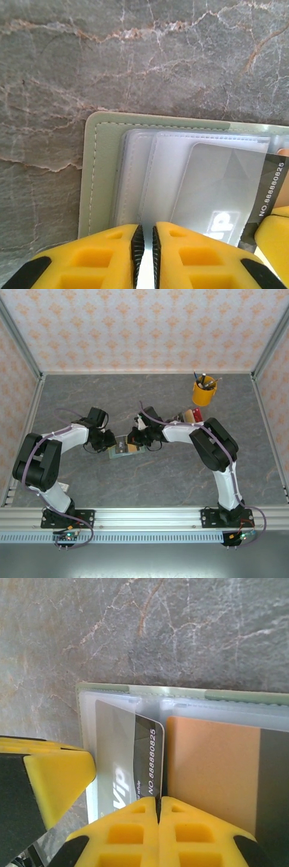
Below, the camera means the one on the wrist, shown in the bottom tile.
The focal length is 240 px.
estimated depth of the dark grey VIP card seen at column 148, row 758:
4 inches.
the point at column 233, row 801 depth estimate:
3 inches.
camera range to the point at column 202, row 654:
3 inches.
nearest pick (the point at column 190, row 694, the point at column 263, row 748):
The point at column 263, row 748.
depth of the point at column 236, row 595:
3 inches.
